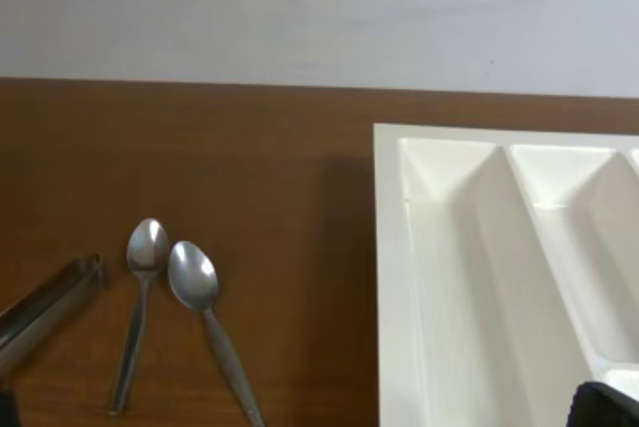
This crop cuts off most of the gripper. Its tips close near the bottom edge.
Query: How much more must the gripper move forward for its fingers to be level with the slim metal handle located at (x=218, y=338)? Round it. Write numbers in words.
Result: Nineteen centimetres
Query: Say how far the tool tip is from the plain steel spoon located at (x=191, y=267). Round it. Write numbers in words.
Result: Twenty-six centimetres
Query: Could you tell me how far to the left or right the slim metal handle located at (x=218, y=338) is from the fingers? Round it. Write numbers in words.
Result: Left by four centimetres
